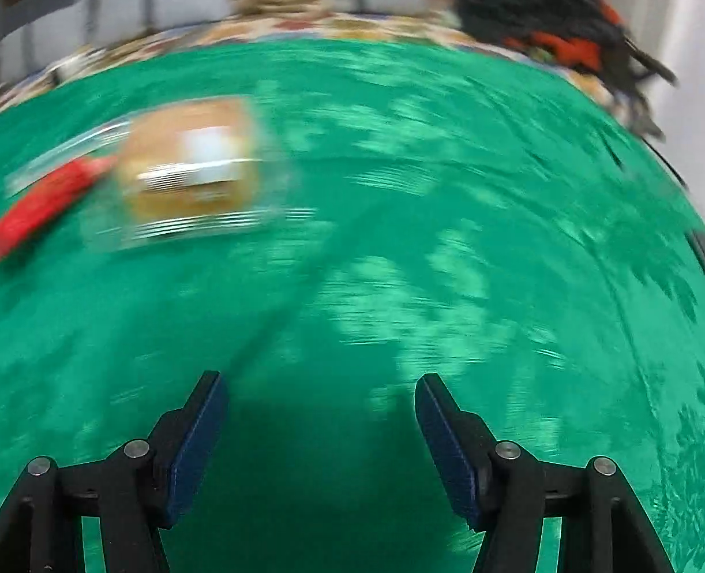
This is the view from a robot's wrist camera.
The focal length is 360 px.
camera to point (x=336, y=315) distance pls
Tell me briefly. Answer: The image puts point (x=336, y=315) at a depth of 15.7cm.
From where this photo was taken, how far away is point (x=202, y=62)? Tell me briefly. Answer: Point (x=202, y=62) lies at roughly 37.6cm from the camera.
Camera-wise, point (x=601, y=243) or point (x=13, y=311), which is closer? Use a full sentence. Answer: Between point (x=13, y=311) and point (x=601, y=243), the nearer to the camera turns out to be point (x=13, y=311).
